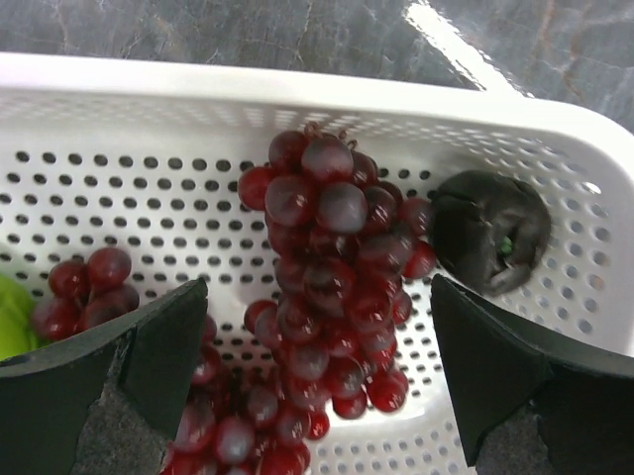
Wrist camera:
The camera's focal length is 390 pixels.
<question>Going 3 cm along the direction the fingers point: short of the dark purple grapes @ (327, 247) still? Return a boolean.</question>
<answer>false</answer>
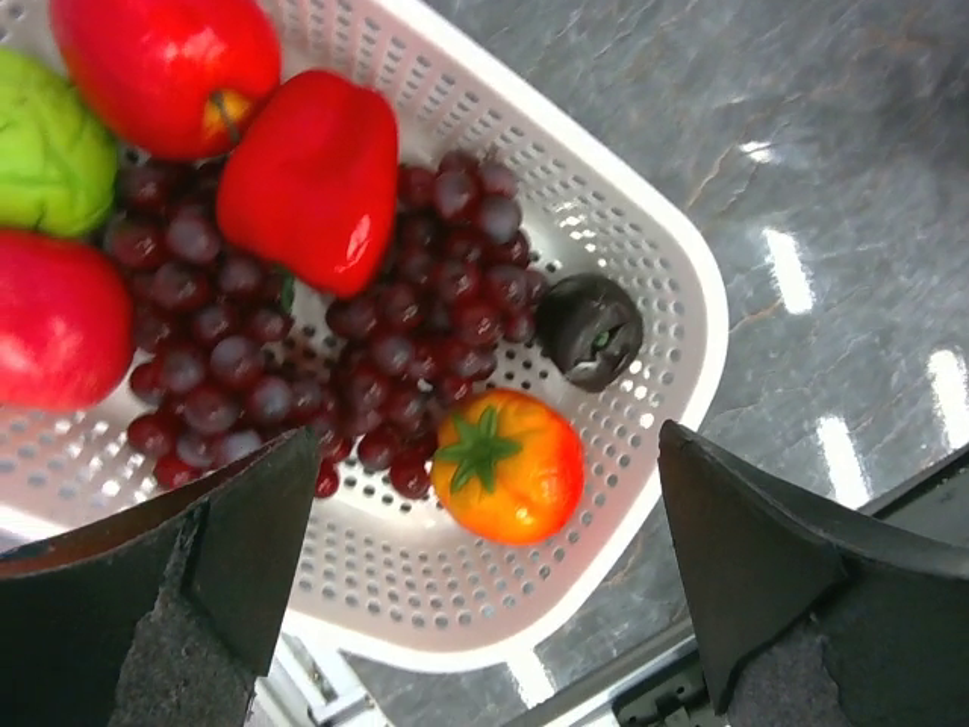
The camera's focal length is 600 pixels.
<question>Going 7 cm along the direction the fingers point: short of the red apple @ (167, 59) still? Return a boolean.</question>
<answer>true</answer>
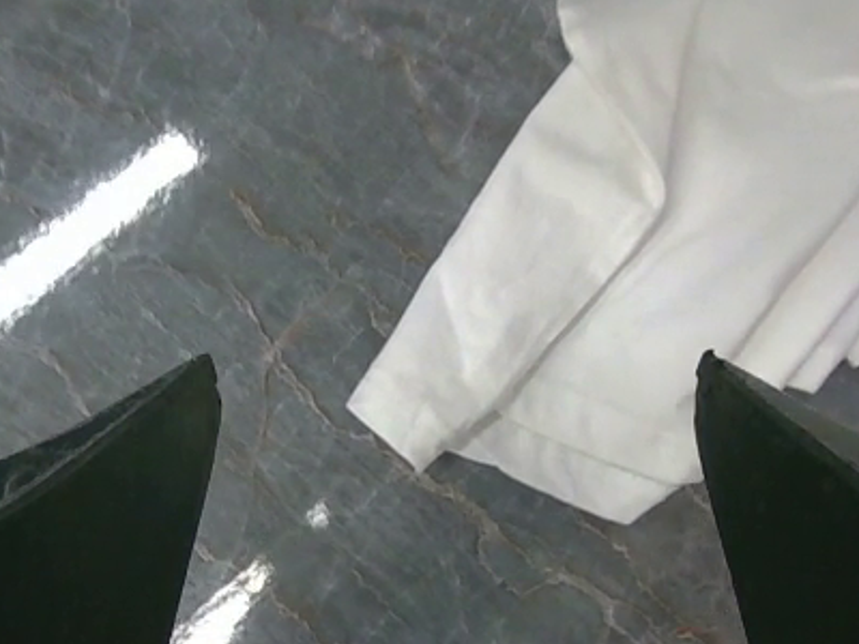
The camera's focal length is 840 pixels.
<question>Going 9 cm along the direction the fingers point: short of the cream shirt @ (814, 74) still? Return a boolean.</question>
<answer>true</answer>
